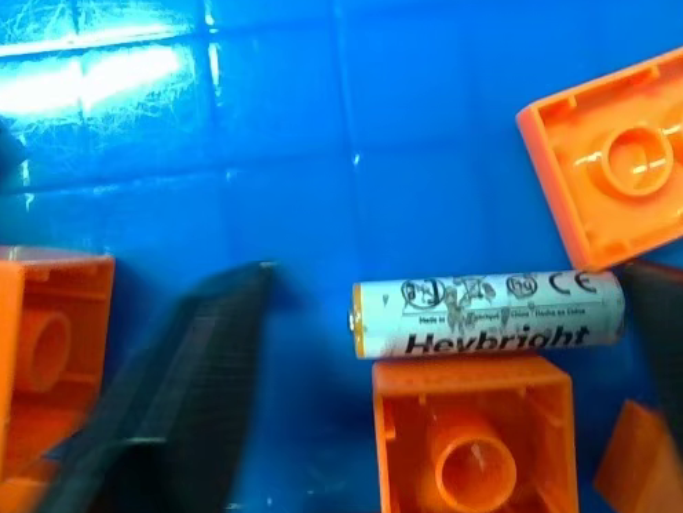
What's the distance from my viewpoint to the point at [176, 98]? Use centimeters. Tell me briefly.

It's roughly 10.6 cm from the lens.

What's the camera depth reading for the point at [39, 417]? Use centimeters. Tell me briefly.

Roughly 8.9 cm from the viewpoint.

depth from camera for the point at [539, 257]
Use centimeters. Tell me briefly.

Close to 10.5 cm.

